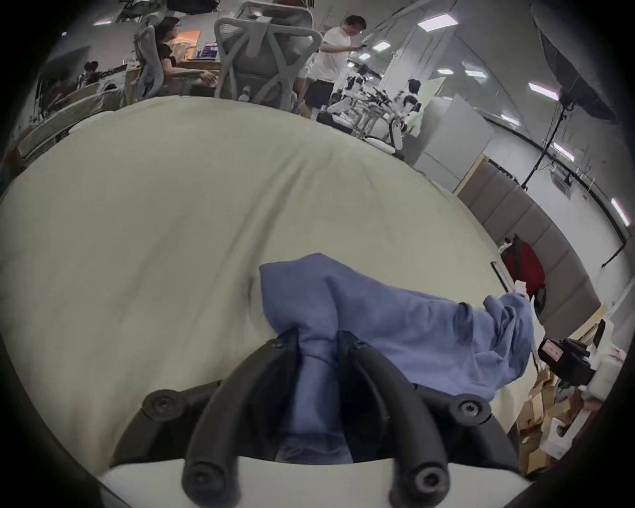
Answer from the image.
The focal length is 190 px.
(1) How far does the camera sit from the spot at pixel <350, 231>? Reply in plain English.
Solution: About 22.0 cm.
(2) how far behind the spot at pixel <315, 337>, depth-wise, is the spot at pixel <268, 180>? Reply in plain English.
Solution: My estimate is 12.7 cm.
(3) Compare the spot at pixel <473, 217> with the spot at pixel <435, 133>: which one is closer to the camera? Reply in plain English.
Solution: The spot at pixel <473, 217> is in front.
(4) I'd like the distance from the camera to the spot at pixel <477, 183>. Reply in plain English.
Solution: The spot at pixel <477, 183> sits about 85.8 cm away.
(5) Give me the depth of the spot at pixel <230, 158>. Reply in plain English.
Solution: I'd estimate 23.9 cm.
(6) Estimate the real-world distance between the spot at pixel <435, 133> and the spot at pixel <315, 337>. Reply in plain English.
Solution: approx 332.3 cm
